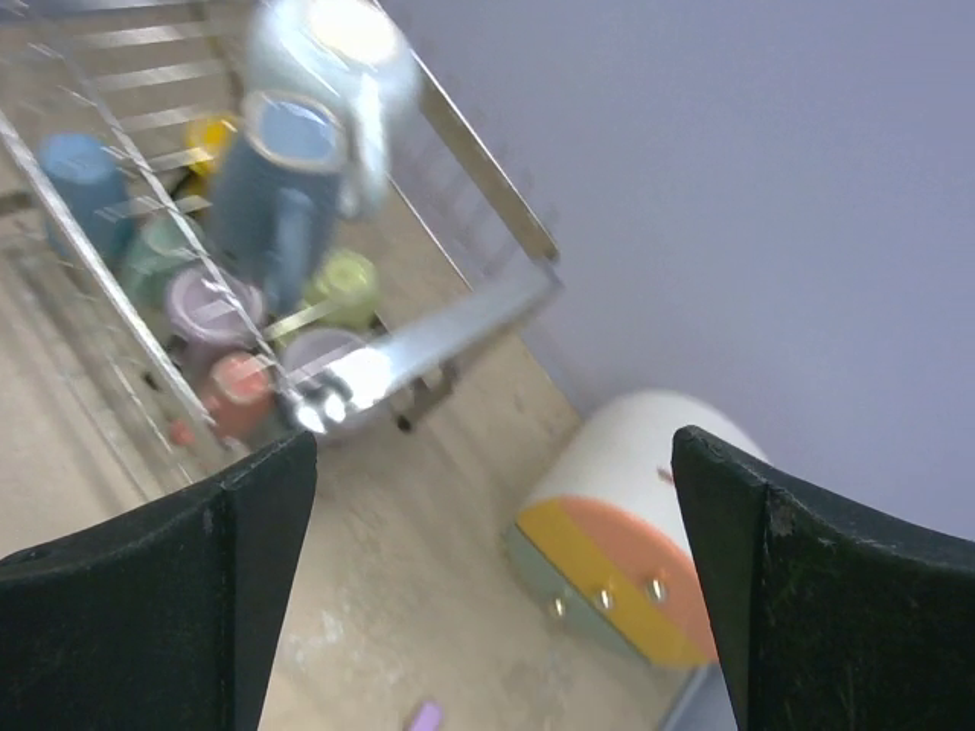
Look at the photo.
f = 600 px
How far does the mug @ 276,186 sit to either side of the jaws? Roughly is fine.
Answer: From here, 10 cm to the left.
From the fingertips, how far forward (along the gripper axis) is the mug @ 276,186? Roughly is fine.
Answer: Around 15 cm forward.
